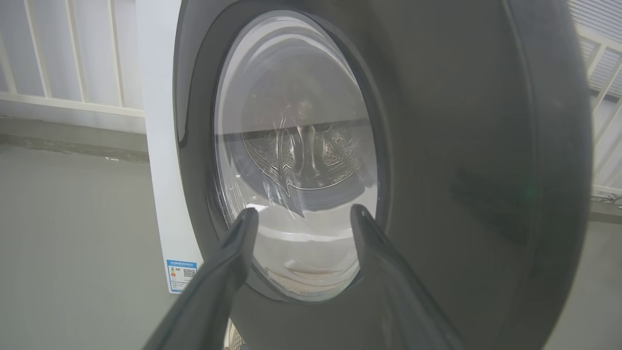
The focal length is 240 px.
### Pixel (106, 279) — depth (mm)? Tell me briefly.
Looks like 608 mm.

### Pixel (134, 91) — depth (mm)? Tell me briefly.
Looks like 1105 mm.

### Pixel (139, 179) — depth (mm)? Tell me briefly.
Looks like 1040 mm.

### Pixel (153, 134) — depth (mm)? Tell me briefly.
Looks like 412 mm.

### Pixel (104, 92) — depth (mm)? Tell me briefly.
Looks like 1092 mm.

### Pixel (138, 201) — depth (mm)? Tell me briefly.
Looks like 911 mm.

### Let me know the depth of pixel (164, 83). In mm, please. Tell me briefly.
Around 377 mm.

